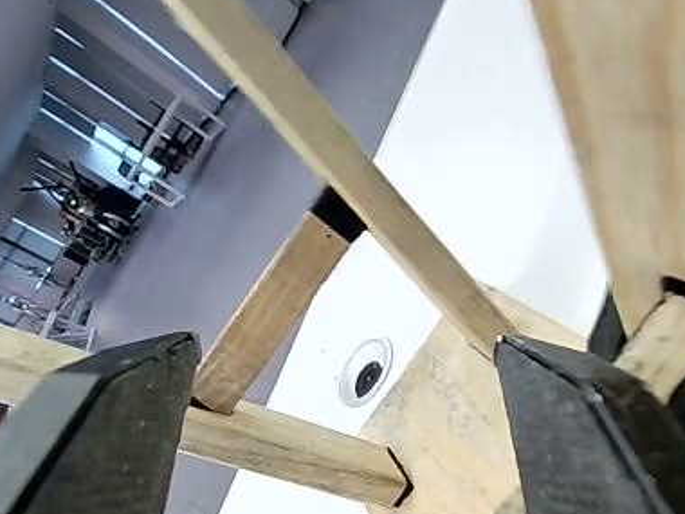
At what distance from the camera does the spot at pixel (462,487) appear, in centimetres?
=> 24.0 cm.
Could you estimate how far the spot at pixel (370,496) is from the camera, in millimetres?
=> 256 mm.
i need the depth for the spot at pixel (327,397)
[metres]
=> 0.382 m.
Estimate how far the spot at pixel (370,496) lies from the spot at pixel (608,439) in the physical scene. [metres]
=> 0.221 m.
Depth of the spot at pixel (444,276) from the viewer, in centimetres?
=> 18.2 cm.
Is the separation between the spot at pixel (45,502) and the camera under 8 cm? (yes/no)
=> Yes.
